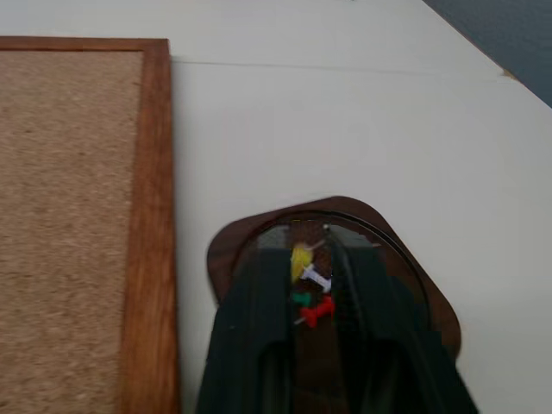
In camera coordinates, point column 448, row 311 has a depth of 0.142 m.
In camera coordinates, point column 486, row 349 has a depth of 0.139 m.
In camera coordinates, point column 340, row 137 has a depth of 0.221 m.
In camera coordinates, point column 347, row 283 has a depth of 0.074 m.
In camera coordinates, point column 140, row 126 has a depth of 0.189 m.
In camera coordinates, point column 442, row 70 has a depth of 0.317 m.
